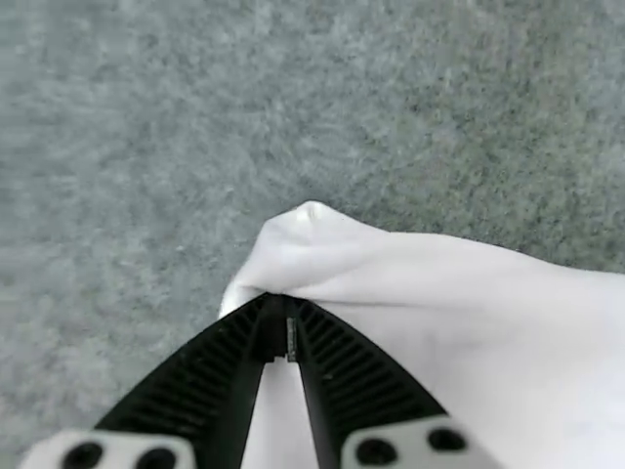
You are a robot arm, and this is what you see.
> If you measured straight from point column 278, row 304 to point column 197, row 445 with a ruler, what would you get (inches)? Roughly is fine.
2 in.
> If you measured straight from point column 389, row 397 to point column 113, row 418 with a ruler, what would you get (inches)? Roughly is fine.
2 in.
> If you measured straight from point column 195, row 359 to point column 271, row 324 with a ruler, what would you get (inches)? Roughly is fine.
1 in.
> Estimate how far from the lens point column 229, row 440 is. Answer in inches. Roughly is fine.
4 in.
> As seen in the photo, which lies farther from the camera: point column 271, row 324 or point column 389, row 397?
Point column 271, row 324.
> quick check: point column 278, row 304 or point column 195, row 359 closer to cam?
Point column 195, row 359.
